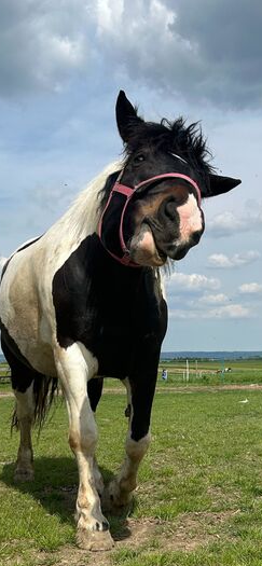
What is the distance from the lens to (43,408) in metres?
7.69

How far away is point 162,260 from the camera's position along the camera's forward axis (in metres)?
4.03

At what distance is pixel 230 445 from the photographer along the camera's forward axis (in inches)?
395

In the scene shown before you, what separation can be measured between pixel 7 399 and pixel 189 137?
2716 centimetres

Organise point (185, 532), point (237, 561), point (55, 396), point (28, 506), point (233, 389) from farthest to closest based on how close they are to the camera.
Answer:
point (233, 389) > point (55, 396) > point (28, 506) > point (185, 532) > point (237, 561)

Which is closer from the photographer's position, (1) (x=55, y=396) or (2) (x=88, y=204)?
(2) (x=88, y=204)

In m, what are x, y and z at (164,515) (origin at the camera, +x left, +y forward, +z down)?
(-0.31, 5.57, 2.13)

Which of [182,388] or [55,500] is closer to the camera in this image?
[55,500]

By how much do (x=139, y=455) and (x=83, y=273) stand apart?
1728 mm

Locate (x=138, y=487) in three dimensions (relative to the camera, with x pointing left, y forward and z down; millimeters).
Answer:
(-86, 6909, 2329)

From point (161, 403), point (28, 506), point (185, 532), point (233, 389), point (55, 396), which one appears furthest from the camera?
point (233, 389)

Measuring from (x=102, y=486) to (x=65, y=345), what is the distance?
78.2 inches

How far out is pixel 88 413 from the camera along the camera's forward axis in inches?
191

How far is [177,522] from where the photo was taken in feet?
17.7

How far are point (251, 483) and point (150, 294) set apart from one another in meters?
2.98

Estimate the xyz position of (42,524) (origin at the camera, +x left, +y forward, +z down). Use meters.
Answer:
(0.76, 5.21, 2.07)

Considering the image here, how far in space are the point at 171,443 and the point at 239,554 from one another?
6326 mm

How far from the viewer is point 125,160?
456cm

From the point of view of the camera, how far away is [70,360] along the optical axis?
485 centimetres

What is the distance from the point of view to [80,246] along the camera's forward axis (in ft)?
16.6

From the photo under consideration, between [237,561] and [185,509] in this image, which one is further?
[185,509]

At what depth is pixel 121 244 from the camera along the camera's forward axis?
4.33m

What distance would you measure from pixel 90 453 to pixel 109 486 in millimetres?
973
